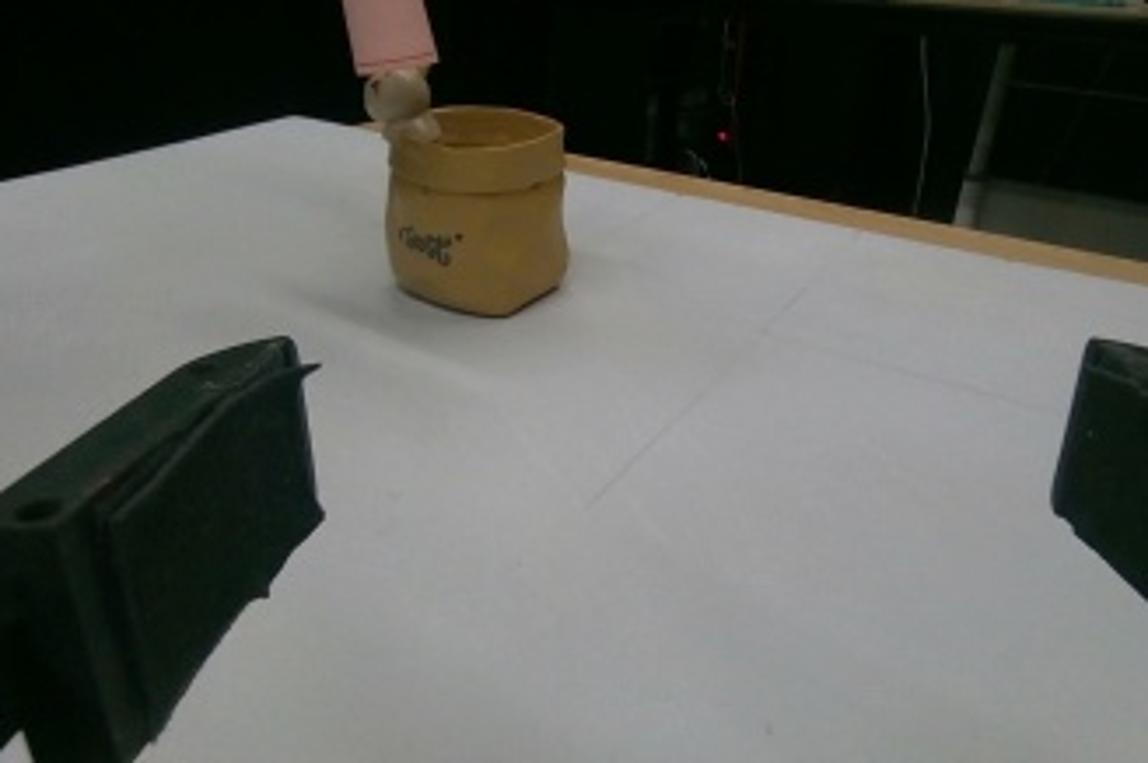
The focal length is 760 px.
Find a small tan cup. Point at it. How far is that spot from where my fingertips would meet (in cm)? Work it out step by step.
Where the fingertips would meet: at (678, 387), depth ~ 11.2 cm
Small tan cup: at (477, 243), depth ~ 32.0 cm
Forward = object depth - fingertip depth = 32.0 - 11.2 = 20.8 cm
Right of the fingertips ~ -6.8 cm
Down from the fingertips ~ -4.8 cm
Total distance = sqrt(forward**2 + right**2 + down**2) = sqrt(20.8**2 + (-6.8)**2 + (-4.8)**2) = 22.4 cm
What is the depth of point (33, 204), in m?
0.462
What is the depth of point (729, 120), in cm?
201.9
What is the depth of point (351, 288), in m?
0.365
